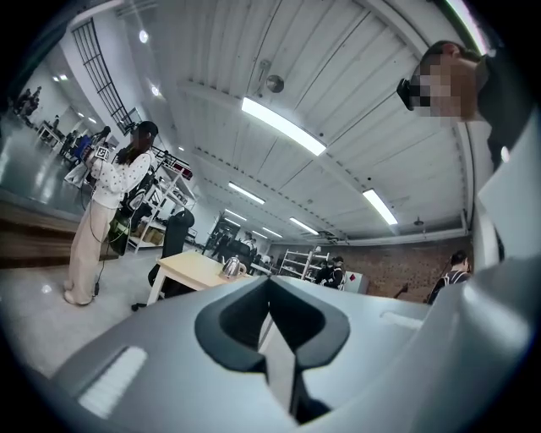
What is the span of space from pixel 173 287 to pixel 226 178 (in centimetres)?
277.9

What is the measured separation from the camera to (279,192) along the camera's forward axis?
2.649m

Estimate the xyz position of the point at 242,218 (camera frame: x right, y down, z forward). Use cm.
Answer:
(-88.9, 0.3, 404.2)

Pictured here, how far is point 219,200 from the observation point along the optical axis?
409.0cm

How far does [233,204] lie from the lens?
399.2 cm

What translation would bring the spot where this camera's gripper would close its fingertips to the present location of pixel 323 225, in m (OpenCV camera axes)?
(1.301, 0.115, 2.893)

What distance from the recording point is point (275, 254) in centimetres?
460.3

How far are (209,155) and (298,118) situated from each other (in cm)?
195.5

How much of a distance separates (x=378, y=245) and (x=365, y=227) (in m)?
0.518

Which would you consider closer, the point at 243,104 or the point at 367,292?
the point at 243,104

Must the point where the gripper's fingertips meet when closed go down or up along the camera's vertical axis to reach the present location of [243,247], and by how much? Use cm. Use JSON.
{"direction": "down", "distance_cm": 26.3}

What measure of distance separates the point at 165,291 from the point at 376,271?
3296 millimetres

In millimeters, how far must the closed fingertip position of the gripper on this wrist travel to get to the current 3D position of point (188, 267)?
730

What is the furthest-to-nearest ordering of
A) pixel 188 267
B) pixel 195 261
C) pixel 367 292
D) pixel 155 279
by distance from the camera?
1. pixel 367 292
2. pixel 195 261
3. pixel 188 267
4. pixel 155 279

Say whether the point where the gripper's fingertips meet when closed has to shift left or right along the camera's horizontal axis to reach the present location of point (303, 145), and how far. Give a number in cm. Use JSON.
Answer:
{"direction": "right", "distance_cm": 31.1}

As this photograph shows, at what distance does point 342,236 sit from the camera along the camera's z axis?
3.129 metres

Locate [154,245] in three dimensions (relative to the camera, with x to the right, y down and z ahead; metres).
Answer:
(-1.954, 0.459, 1.709)

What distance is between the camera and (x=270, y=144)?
159.3cm

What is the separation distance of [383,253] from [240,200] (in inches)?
154.13

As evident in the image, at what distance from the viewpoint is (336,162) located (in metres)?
1.425

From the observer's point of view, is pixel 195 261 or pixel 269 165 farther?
pixel 269 165

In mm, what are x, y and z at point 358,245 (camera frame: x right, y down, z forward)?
(2162, 661, 2722)

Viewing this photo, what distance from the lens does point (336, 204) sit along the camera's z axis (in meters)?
2.191

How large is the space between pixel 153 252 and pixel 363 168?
3.780 metres

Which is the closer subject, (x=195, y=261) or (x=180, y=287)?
(x=180, y=287)

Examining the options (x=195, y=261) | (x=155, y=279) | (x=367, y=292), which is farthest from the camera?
(x=367, y=292)

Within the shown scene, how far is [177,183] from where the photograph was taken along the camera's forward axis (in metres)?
2.202
